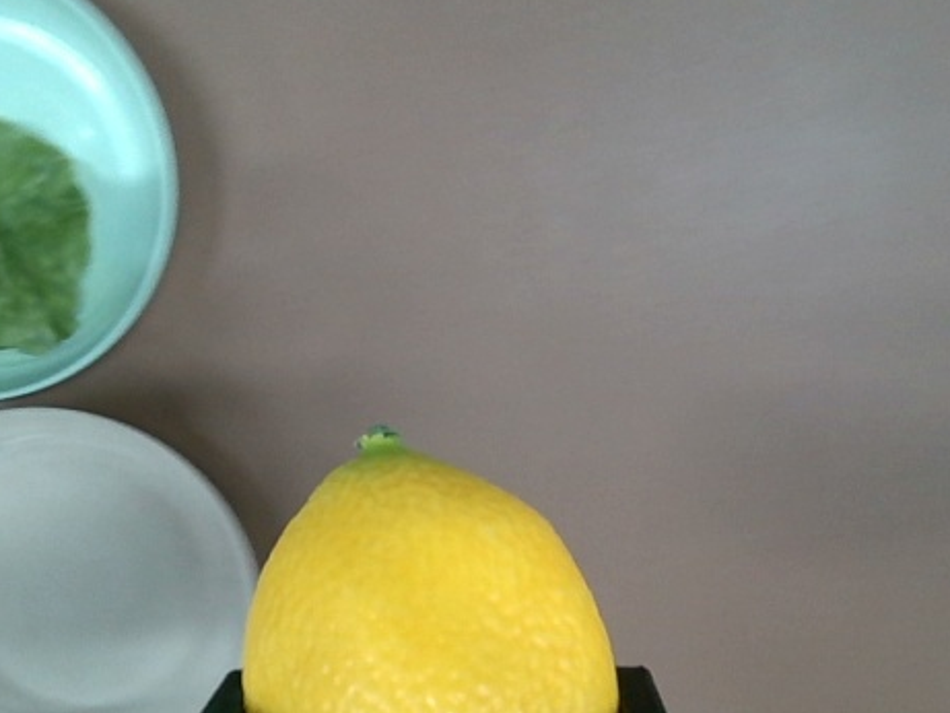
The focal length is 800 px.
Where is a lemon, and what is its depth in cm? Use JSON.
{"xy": [431, 670], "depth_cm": 12.1}
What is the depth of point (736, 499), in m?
0.392
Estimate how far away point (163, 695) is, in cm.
38.3
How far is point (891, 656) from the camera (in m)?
0.407
